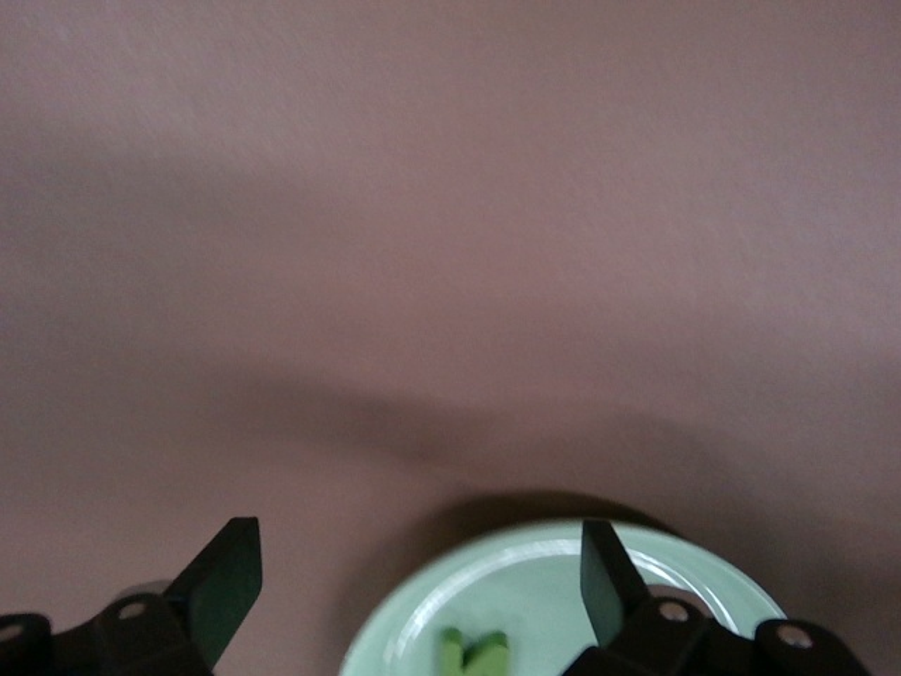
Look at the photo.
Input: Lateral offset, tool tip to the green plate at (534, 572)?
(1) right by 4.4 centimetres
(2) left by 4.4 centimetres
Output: 1
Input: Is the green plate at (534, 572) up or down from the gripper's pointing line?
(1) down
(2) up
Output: 1
